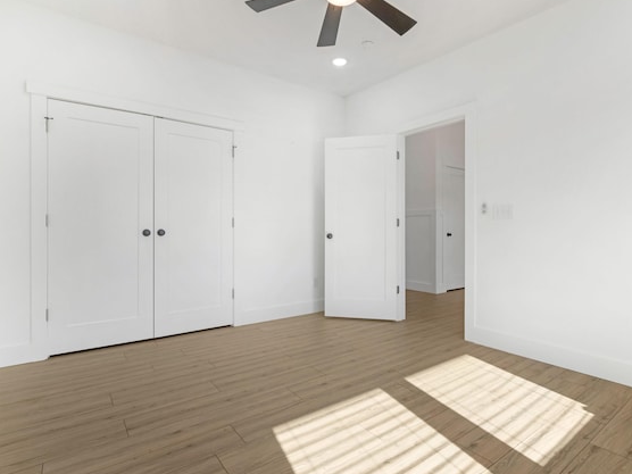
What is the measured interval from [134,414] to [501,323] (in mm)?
2713

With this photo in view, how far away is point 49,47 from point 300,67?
6.96ft

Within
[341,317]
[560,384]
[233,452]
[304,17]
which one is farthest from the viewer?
[341,317]

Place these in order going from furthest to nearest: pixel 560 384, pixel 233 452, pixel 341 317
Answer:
pixel 341 317 → pixel 560 384 → pixel 233 452

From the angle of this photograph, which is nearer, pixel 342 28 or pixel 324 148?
pixel 342 28

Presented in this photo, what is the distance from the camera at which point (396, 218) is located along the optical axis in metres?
3.82

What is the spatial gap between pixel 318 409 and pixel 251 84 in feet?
10.6

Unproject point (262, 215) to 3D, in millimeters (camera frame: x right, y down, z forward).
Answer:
(-585, -237, 3873)

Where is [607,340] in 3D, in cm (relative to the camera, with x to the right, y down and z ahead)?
(195, 69, 231)

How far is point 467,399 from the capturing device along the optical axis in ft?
6.60

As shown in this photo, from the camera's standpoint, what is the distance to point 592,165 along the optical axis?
2.36 metres

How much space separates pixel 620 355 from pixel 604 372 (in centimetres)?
15

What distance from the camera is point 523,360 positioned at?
2644mm

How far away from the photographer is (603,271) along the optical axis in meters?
2.33

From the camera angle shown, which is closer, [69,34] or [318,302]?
[69,34]

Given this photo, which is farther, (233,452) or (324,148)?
(324,148)

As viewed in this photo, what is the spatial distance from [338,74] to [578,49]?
219cm

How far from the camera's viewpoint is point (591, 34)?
7.76ft

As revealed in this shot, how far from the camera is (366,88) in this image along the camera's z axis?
4.23 metres

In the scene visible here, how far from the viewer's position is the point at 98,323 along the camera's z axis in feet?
9.78

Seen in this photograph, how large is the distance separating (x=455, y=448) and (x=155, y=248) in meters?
2.79

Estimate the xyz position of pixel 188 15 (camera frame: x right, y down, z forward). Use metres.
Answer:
(-1.00, -1.73, 2.78)

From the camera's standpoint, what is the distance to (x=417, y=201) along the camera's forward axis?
5831mm
